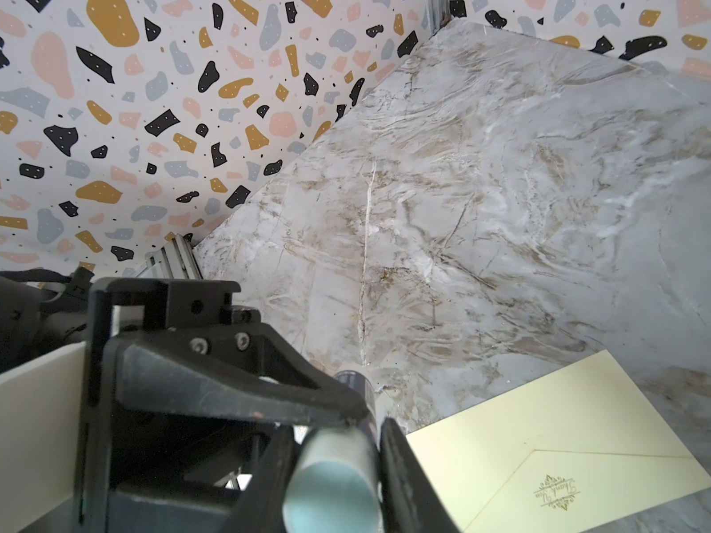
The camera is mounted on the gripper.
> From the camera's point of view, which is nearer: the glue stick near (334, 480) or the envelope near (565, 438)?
glue stick
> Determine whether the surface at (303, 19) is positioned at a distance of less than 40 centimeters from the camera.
no
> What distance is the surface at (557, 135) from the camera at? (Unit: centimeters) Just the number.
44.0
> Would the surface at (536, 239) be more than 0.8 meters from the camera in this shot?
no
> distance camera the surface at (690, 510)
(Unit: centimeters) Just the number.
25.6
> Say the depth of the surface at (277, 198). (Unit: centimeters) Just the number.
57.0
